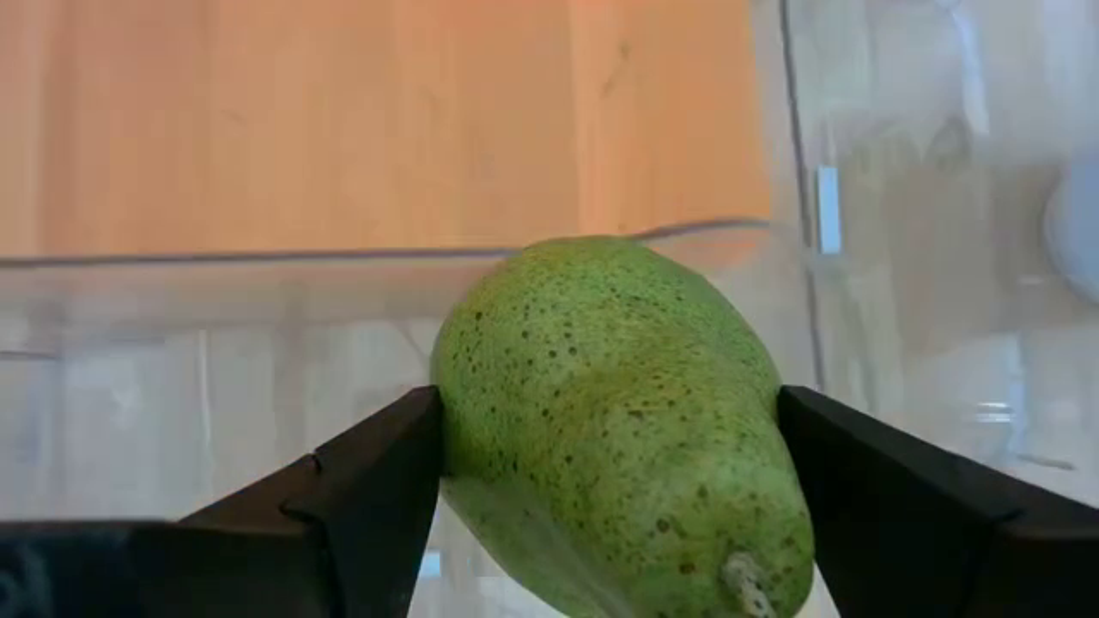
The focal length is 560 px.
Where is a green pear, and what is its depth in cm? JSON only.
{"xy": [620, 428], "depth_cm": 7.8}
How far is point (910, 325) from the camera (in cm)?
24.9
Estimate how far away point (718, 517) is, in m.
0.07
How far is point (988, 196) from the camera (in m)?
0.26
